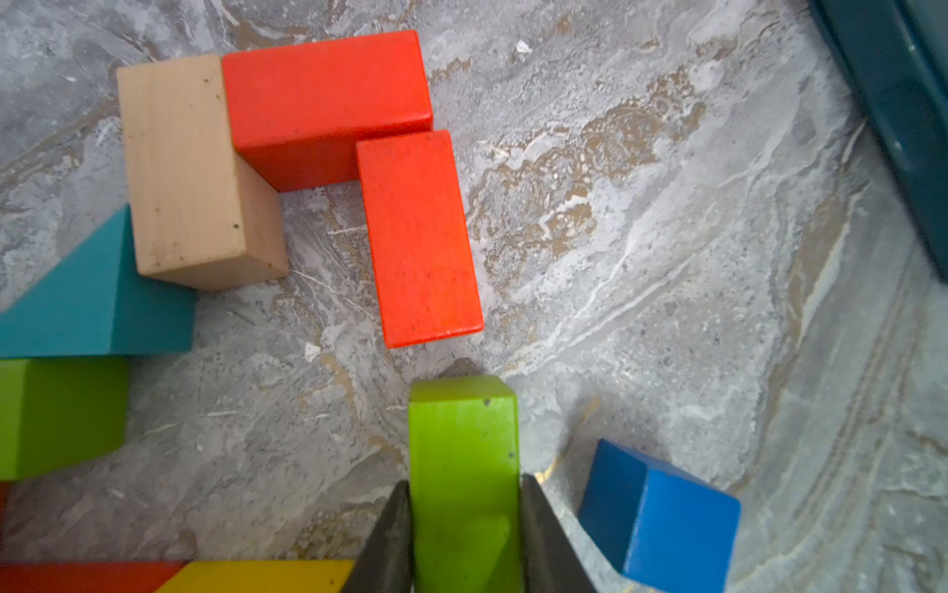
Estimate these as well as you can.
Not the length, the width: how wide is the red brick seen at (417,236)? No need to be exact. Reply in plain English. Side to side, the width of the red brick seen at (417,236) is about 3 cm.
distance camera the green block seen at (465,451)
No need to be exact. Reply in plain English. The estimated depth of the green block seen at (465,451) from the camera is 9 cm.
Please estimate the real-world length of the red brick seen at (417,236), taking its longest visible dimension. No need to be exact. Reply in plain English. The real-world length of the red brick seen at (417,236) comes to approximately 6 cm.
